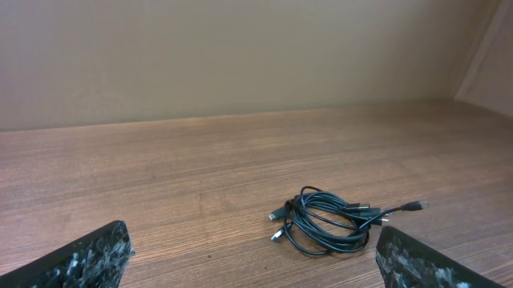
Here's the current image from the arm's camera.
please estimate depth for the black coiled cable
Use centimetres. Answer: 33.1cm
